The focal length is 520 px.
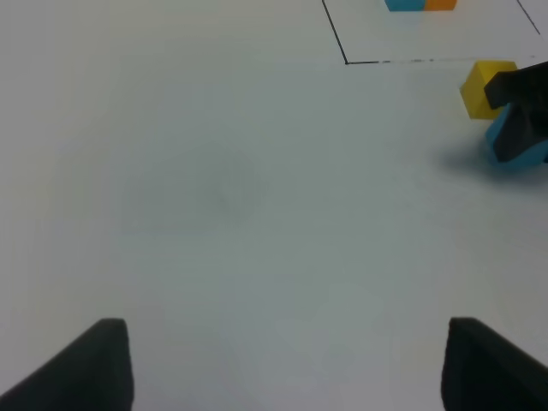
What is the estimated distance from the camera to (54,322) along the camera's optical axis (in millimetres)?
335

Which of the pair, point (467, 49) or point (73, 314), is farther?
point (467, 49)

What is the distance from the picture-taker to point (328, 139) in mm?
462

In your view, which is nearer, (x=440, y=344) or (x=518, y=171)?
(x=440, y=344)

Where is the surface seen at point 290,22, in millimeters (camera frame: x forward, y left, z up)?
(554, -13, 198)

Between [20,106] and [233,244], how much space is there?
0.719ft

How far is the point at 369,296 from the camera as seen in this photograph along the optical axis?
37.6cm

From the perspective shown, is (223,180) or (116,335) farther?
(223,180)

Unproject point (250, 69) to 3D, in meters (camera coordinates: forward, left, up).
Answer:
(0.502, 0.027, 0.134)

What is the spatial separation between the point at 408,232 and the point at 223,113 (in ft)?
0.63

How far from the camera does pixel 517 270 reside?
0.41m

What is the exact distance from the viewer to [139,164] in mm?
418

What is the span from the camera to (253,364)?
0.34 meters

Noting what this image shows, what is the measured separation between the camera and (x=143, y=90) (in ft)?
1.53

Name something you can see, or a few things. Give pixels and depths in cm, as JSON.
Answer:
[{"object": "yellow cube", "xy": [476, 92], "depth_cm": 49.5}, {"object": "blue cube", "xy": [533, 157], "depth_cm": 43.8}]

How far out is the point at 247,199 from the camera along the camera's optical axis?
0.41 meters

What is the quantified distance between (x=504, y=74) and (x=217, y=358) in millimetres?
307

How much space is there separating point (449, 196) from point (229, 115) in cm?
20.3
